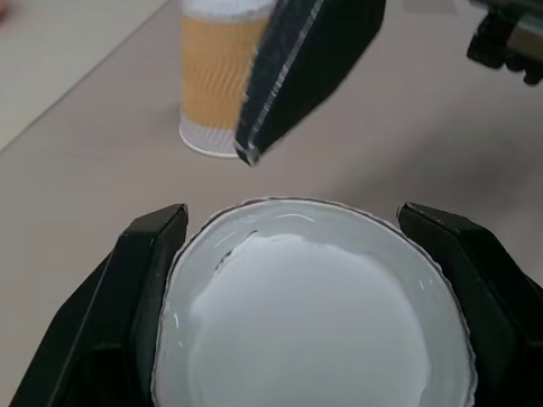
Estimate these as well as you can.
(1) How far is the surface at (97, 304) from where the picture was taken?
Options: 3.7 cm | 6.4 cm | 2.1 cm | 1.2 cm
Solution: 6.4 cm
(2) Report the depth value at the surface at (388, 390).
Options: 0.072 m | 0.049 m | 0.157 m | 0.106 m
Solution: 0.072 m
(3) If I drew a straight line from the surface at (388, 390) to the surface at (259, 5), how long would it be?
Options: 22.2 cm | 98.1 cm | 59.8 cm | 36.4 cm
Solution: 22.2 cm
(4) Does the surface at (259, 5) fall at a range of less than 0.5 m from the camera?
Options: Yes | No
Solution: Yes
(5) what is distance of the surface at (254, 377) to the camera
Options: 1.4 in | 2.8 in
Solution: 2.8 in
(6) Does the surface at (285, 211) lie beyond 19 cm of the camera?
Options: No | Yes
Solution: No
